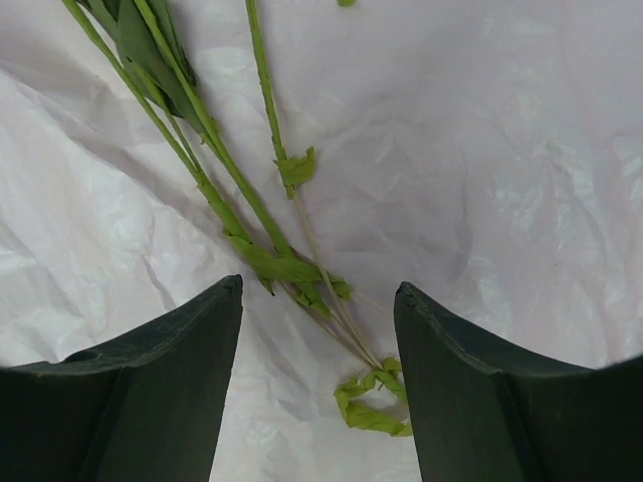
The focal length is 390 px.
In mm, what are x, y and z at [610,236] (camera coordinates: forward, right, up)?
(145, 107, 1)

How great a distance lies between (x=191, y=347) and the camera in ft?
0.303

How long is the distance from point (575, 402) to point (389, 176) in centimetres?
10.8

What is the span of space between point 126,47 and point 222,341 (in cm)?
10.2

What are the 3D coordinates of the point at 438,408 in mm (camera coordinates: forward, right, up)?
(91, 27, -39)

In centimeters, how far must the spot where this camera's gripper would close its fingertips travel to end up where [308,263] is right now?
1.0

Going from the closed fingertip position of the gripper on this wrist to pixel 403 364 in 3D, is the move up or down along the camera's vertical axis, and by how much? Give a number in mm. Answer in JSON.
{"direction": "down", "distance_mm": 23}

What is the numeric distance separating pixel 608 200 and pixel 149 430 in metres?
0.162

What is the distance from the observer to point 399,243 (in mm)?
151

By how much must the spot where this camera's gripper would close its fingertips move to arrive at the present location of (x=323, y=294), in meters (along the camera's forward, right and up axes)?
(0.006, 0.003, -0.003)

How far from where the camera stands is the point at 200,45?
138 mm

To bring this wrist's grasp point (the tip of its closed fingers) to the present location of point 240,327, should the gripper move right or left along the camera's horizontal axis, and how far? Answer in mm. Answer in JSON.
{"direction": "left", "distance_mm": 31}

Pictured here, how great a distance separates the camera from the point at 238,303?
0.143 meters

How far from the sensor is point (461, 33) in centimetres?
13.6

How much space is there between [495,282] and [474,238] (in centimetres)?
2.0

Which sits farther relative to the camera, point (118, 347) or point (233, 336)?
point (233, 336)

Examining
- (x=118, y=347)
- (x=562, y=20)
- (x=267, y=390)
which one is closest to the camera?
(x=118, y=347)

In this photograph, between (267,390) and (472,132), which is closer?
(472,132)

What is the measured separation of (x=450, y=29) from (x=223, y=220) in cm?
10.6

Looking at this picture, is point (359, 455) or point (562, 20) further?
point (359, 455)

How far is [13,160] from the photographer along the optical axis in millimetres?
144

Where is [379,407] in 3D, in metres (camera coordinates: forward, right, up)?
(0.165, 0.024, -0.070)

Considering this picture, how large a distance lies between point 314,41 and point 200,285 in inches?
3.96

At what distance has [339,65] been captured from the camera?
0.456ft

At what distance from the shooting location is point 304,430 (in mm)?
168

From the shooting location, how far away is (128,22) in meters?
0.128

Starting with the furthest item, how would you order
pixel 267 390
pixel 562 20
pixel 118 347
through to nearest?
pixel 267 390 → pixel 562 20 → pixel 118 347
